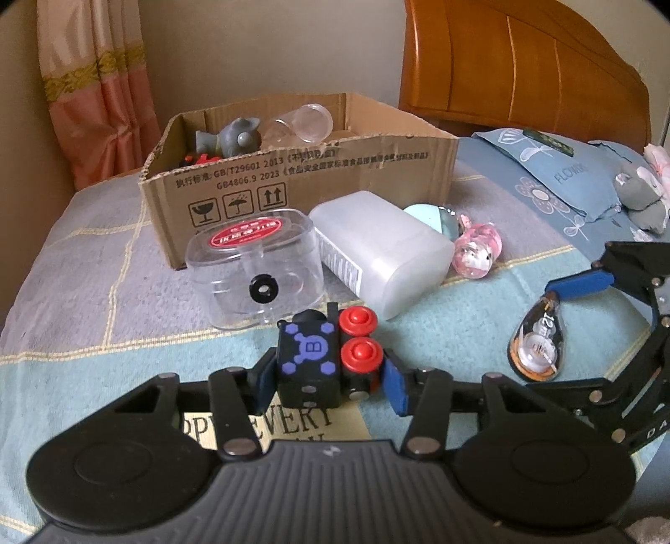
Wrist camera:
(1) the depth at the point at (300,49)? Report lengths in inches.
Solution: around 28.1 inches
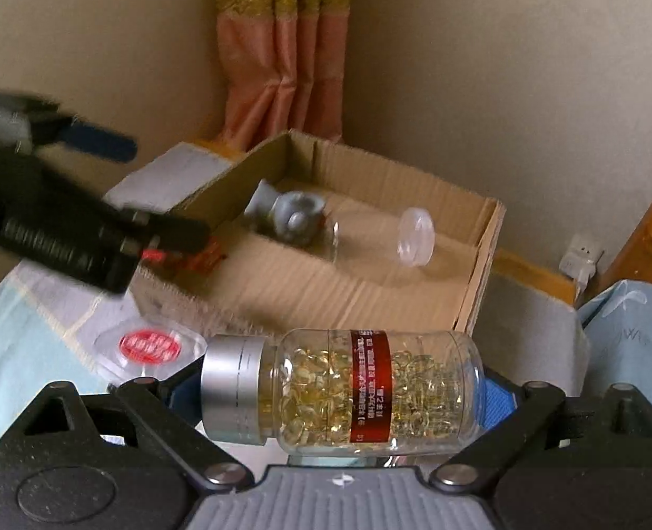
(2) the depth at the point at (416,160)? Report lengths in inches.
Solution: around 37.3 inches
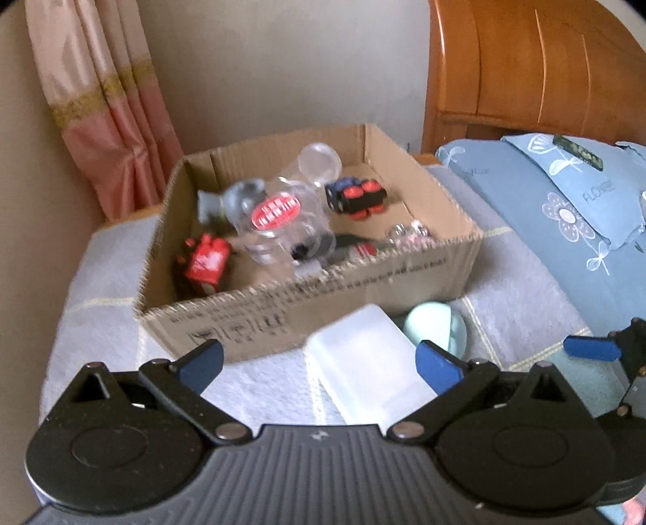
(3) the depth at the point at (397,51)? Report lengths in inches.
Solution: around 26.7 inches
